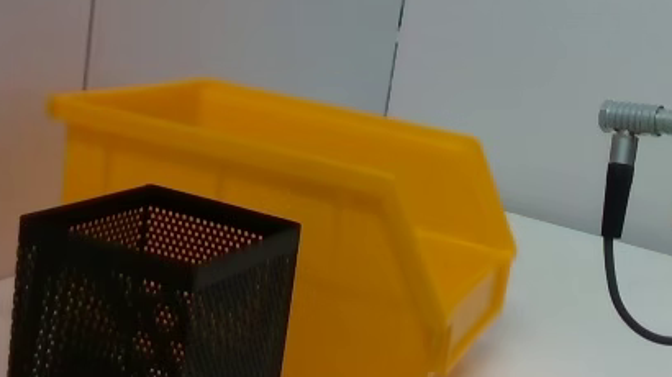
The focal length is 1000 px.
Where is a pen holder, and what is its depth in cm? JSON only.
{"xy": [154, 290], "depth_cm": 32.7}
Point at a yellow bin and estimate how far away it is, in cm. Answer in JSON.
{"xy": [405, 251], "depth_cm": 45.1}
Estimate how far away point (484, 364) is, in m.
0.562
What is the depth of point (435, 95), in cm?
95.9
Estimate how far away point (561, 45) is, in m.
0.909
